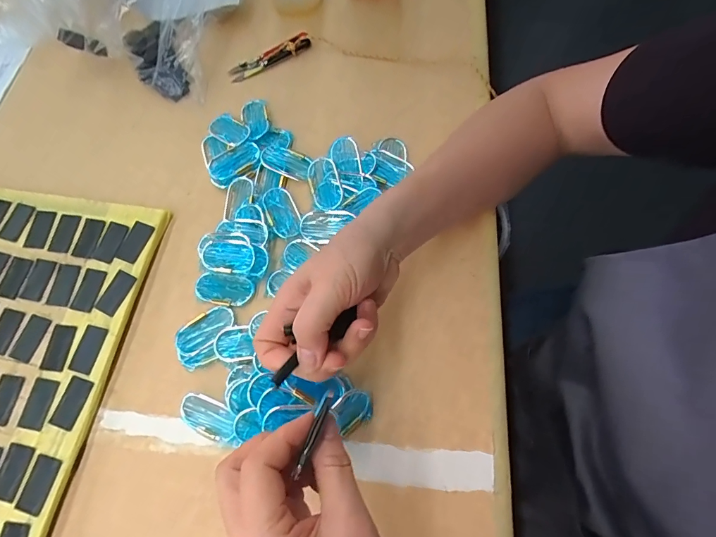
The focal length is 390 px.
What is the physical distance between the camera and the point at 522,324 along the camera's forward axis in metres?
0.519

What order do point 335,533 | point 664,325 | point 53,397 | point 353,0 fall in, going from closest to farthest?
point 335,533 < point 664,325 < point 53,397 < point 353,0

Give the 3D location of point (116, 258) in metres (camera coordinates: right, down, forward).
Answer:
(-0.240, -0.009, 0.391)

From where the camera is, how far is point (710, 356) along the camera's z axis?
0.245 meters

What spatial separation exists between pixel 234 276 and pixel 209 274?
0.026m

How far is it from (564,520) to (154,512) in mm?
391

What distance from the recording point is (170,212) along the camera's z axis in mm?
411

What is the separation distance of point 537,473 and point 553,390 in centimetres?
9.8

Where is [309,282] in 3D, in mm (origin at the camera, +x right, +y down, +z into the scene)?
(-34, 10, 275)

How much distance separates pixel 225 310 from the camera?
0.371 metres

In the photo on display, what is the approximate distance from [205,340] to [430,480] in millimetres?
228

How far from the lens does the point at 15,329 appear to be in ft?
1.241

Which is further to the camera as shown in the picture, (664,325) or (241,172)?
(241,172)

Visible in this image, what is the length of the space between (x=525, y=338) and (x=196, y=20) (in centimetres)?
54.3

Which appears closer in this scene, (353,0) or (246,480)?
(246,480)

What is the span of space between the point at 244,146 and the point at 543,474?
0.480m

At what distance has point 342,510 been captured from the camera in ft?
0.698

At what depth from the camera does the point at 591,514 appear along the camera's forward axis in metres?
0.350

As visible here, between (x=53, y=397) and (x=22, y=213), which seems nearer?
(x=53, y=397)

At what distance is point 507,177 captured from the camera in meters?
0.354

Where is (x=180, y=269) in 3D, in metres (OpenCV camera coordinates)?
(-0.177, 0.001, 0.394)

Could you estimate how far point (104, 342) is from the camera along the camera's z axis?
0.365 m

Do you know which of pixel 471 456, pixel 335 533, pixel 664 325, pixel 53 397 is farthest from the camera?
pixel 53 397
